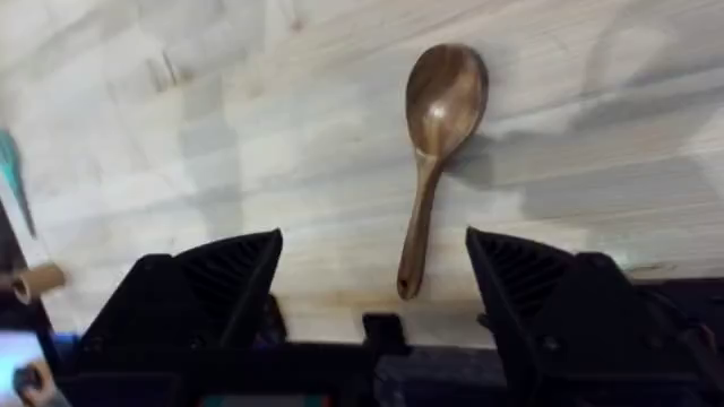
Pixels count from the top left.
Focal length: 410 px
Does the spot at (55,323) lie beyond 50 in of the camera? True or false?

false

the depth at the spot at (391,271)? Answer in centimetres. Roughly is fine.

46 cm

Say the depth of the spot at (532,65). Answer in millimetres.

338 mm

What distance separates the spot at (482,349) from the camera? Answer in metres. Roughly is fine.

0.43 m

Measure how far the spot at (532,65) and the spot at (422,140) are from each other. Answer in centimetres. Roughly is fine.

11 cm

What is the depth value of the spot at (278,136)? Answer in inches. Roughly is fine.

19 in

